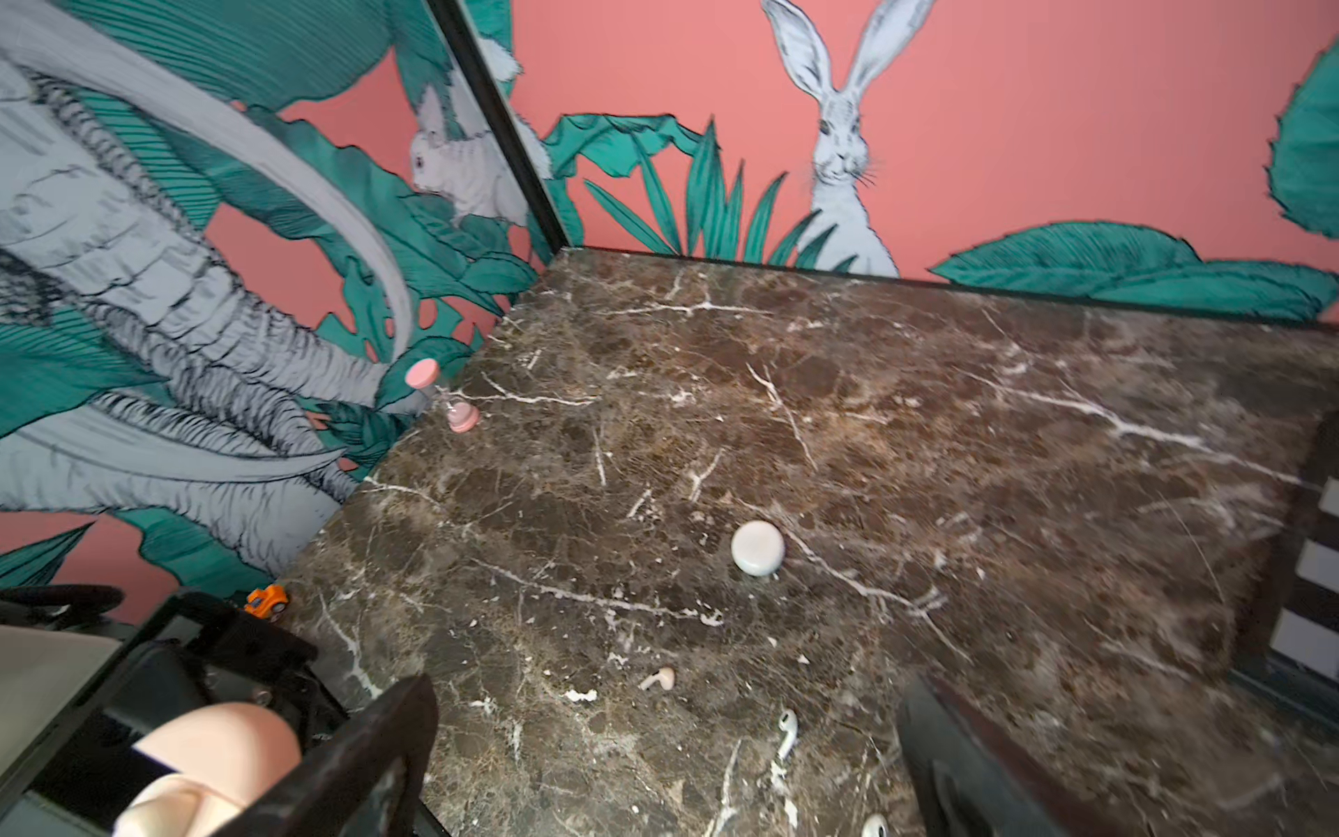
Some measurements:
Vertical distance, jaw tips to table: 13.3 inches.
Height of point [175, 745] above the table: 13.1 inches.
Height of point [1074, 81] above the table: 7.5 inches.
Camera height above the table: 17.3 inches.
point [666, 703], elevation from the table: 0.0 inches.
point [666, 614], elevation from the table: 0.0 inches.
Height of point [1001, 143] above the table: 5.5 inches.
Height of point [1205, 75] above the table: 7.3 inches.
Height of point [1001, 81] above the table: 7.6 inches.
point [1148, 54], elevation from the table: 8.0 inches.
